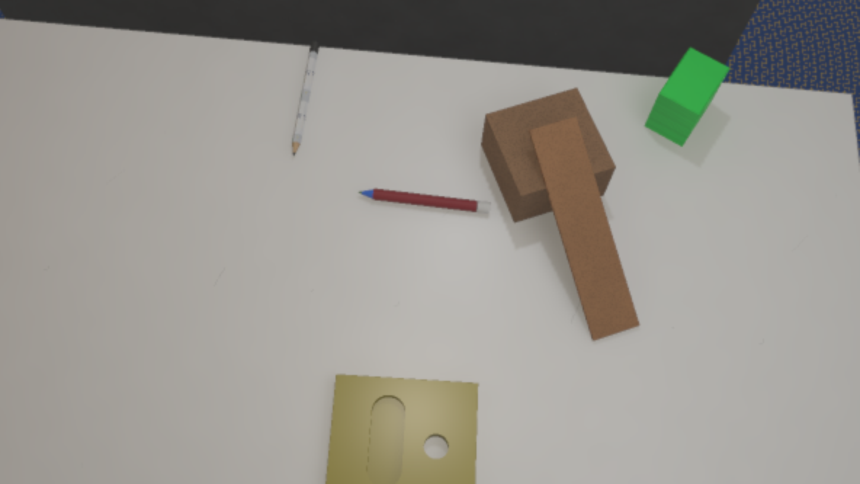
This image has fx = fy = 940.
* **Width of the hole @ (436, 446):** 2cm
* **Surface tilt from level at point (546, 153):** 24 deg
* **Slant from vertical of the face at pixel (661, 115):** 0 deg
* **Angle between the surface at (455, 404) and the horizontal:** 0 deg
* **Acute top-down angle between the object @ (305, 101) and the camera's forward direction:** 3 deg
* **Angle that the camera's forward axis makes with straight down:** 24 deg
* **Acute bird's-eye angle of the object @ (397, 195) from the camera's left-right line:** 7 deg
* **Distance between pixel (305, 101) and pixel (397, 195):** 15cm
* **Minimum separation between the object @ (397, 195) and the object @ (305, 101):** 8cm
